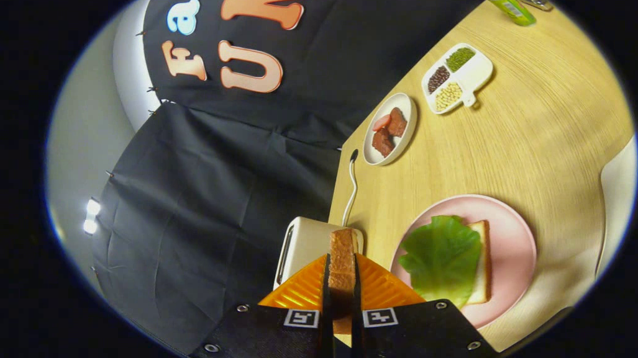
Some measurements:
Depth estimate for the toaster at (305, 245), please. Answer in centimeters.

about 35cm

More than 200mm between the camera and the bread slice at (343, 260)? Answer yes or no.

no

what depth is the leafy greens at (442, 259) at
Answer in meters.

about 0.18m

